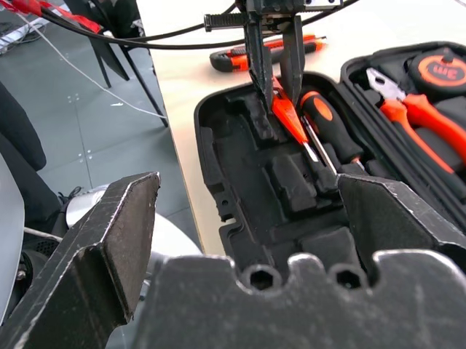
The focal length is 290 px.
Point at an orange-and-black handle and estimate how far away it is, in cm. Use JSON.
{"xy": [328, 123], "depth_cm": 24.8}
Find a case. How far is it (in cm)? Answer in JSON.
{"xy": [282, 214], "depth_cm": 22.0}
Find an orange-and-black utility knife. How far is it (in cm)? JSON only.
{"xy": [227, 61], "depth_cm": 33.6}
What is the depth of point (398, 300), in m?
0.043
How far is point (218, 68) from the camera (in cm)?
34.5
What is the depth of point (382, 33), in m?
0.367
